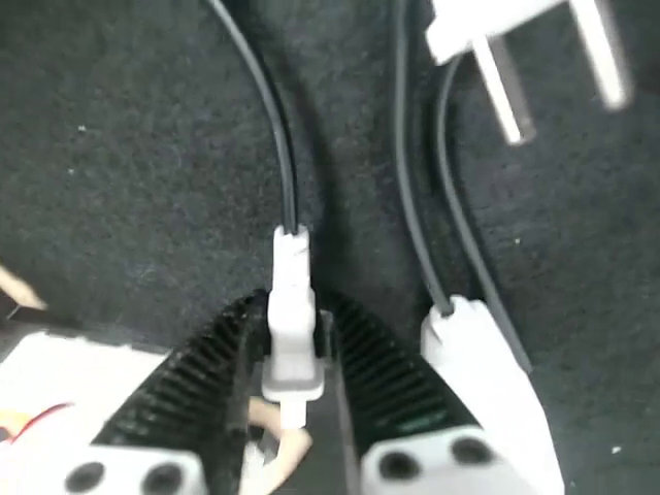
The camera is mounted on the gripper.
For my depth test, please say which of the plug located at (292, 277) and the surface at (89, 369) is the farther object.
The surface at (89, 369), it's more distant.

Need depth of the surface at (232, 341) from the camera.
Looks like 4.1 inches.

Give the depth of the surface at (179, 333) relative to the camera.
Looks like 5.6 inches.

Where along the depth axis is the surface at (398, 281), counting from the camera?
It's 4.7 inches away.

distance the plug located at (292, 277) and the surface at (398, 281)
Roughly 1.1 inches in a straight line.

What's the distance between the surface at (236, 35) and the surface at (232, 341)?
Straight line: 2.5 inches.

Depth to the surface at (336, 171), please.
The camera is 4.1 inches from the surface at (336, 171).

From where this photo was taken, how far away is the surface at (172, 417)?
The camera is 3.4 inches from the surface at (172, 417).

